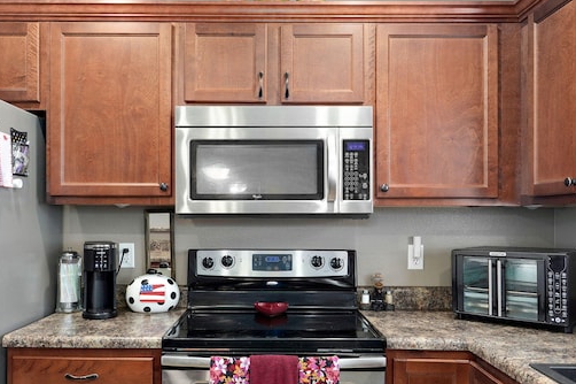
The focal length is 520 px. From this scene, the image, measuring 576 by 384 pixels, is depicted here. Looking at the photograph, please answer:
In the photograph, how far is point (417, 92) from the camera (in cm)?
225

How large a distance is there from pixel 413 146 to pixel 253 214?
742 millimetres

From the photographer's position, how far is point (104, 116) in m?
2.20

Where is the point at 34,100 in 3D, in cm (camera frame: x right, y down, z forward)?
(-107, -39, 219)

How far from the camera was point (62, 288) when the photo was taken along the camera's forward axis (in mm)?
2271

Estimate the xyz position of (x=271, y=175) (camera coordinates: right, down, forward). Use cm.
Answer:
(-7, -7, 220)

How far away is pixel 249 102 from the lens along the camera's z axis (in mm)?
2238

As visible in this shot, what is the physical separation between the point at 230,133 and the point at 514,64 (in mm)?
1234

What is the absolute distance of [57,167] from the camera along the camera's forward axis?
86.1 inches

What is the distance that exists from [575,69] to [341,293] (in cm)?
130

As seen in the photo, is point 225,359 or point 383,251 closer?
point 225,359

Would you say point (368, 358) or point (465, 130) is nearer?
point (368, 358)

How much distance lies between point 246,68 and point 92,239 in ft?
3.67

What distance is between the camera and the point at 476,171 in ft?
7.40

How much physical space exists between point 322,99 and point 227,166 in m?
0.49

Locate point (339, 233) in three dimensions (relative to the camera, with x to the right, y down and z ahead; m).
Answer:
(0.25, 0.21, 2.55)

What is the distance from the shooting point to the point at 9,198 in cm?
195

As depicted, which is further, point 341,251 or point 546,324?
point 341,251

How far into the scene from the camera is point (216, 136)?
2.18 m

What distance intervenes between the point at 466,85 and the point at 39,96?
1.81 metres

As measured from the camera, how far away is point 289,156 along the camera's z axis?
2.20 metres
